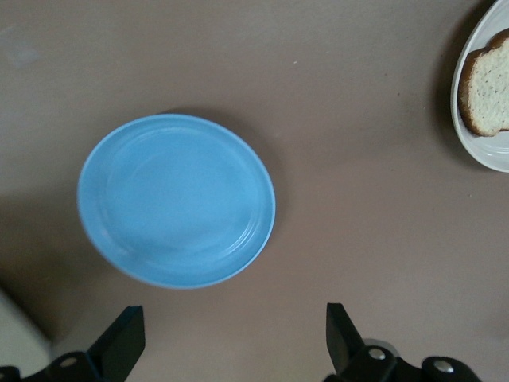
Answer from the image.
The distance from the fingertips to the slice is 316mm.
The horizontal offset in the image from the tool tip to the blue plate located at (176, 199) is 76mm left.
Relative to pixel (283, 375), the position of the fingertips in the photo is higher.
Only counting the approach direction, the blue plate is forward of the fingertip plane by 169mm.
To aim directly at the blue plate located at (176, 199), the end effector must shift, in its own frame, up.
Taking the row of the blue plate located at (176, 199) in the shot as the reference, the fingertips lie below it.
